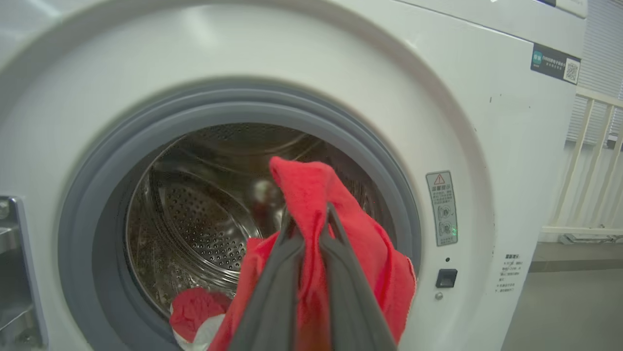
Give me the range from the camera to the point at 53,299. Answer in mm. about 224 mm
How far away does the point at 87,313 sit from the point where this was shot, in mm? about 230 mm
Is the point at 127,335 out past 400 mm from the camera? nope
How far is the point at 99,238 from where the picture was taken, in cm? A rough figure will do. about 24 cm
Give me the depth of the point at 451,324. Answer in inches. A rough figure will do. about 10 in
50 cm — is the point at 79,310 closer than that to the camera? yep
